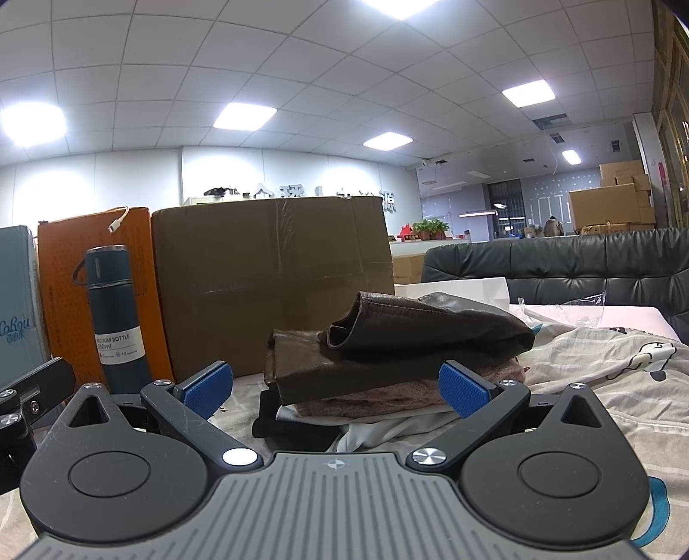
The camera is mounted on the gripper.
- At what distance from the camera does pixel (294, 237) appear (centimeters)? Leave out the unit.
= 51.8
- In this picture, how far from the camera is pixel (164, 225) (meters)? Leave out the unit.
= 0.426
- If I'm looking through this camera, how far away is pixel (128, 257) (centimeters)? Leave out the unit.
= 34.6
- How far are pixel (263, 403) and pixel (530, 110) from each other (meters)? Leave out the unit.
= 4.542
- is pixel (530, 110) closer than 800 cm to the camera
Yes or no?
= Yes
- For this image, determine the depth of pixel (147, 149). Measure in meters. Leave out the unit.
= 3.260
